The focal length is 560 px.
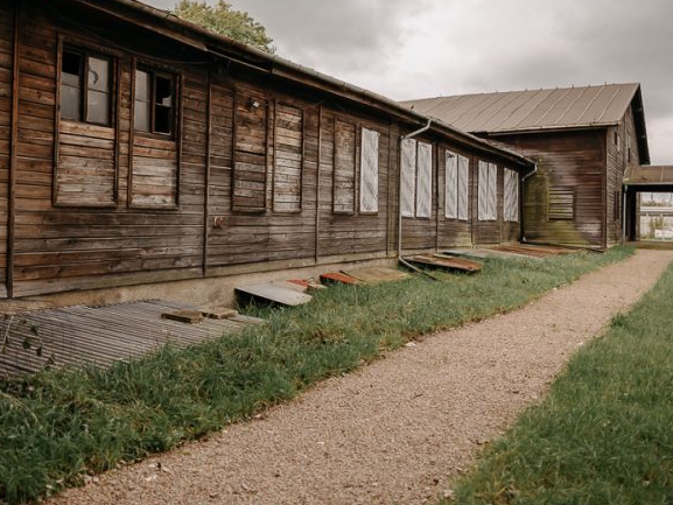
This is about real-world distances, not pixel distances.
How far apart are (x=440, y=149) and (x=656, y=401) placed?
11.3 meters

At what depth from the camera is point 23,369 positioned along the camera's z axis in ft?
13.1

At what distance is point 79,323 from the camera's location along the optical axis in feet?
18.0

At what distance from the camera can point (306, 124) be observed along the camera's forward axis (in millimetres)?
9988

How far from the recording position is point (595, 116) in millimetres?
22590

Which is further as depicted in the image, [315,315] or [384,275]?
[384,275]

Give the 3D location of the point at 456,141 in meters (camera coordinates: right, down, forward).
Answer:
(3.33, -3.11, 15.92)

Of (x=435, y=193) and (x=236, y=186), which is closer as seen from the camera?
(x=236, y=186)

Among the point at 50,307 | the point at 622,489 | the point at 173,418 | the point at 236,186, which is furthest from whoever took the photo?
the point at 236,186

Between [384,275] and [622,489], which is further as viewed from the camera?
[384,275]

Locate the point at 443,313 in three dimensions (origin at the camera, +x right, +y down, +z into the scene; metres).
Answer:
(1.41, 0.80, 7.65)

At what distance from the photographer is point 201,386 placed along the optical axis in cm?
417

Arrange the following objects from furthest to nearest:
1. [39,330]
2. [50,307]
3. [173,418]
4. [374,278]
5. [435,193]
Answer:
[435,193] → [374,278] → [50,307] → [39,330] → [173,418]

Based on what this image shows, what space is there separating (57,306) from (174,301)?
1666mm

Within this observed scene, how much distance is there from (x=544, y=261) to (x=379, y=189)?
568cm

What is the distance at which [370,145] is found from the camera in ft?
39.1

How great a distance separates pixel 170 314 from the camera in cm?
620

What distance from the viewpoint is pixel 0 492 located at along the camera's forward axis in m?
2.65

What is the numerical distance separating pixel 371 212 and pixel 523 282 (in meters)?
3.27

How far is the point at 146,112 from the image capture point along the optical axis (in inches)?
277

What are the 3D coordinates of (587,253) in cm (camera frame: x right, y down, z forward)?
(847, 1, 1999)

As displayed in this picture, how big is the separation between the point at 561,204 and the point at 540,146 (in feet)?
8.09

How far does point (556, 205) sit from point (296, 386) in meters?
20.4
